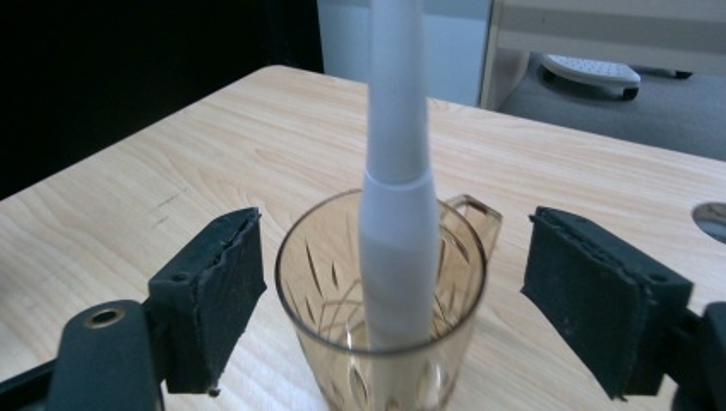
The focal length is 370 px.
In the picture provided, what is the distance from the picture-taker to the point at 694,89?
151.9 cm

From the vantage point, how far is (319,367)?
0.452 ft

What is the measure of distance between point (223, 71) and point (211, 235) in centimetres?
148.8

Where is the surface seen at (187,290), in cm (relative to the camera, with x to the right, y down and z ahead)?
(-3.0, 1.4, 6.3)

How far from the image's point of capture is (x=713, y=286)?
0.23 m

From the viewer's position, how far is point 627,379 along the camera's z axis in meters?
0.07

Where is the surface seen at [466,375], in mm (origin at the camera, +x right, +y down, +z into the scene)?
(56, 92, 201)

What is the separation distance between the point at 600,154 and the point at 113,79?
49.67 inches

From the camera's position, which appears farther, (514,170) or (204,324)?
(514,170)

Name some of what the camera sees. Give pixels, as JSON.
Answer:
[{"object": "white toothbrush", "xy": [398, 214]}, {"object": "amber glass", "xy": [380, 300]}]

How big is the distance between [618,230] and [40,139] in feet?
4.25

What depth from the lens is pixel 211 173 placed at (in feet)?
1.19

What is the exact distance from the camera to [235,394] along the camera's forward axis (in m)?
0.20

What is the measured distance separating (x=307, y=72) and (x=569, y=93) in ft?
4.78

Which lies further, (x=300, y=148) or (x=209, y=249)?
(x=300, y=148)

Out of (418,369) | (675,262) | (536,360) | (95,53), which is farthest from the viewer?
(95,53)

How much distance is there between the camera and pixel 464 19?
1213 mm

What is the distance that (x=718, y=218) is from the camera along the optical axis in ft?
0.89
